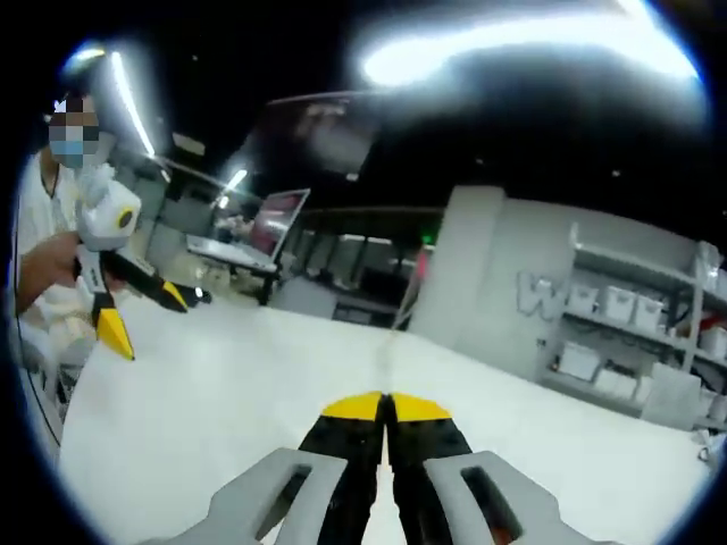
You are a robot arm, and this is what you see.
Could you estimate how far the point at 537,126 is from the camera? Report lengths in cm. 181.8 cm from the camera.
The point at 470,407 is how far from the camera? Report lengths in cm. Close to 44.7 cm.
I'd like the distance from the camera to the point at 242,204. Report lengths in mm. Roughly 4233 mm.
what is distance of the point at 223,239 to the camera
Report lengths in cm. Estimated at 374.7 cm.
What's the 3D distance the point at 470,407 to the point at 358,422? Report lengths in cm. About 47.4 cm.
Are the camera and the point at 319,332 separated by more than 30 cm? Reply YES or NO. YES
